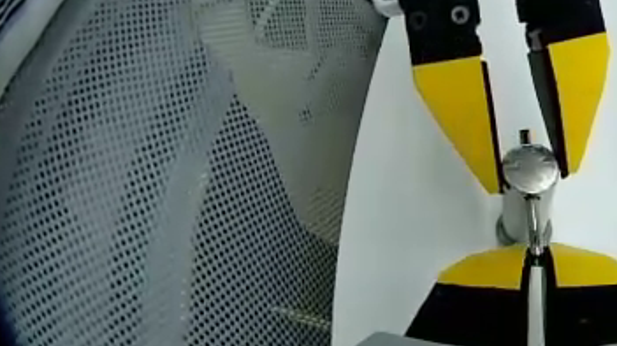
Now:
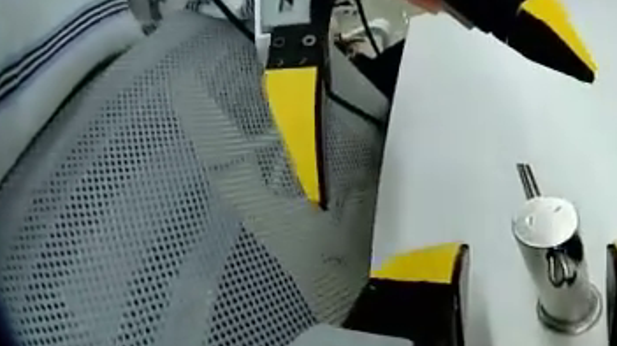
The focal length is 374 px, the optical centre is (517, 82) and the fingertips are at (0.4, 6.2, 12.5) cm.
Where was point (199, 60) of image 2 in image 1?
out of view
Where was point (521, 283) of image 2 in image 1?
[489, 198]
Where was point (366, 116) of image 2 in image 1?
out of view
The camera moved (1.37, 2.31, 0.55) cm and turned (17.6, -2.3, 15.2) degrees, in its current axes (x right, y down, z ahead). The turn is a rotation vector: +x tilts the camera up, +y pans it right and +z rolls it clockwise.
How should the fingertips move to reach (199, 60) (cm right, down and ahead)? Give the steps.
In image 1: out of view, so can't triangulate
Depth by eye ≈ 16.9 cm
Right of the camera ≈ -19.9 cm
Down from the camera ≈ -1.4 cm
Offset = (right, down, depth) - fingertips = (-19.9, -1.4, 16.9) - (0.4, 6.2, 12.5) = (-20.3, -7.6, 4.4) cm
Would the fingertips close on that exact spot? no
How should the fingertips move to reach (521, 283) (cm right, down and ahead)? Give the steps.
In image 1: (489, 198)
Lens distortion: too large to triangulate
Depth by eye ≈ 14.7 cm
Right of the camera ≈ 0.1 cm
Down from the camera ≈ 8.8 cm
Offset = (right, down, depth) - fingertips = (0.1, 8.8, 14.7) - (0.4, 6.2, 12.5) = (-0.3, 2.6, 2.2) cm
Would the fingertips close on that exact spot? no
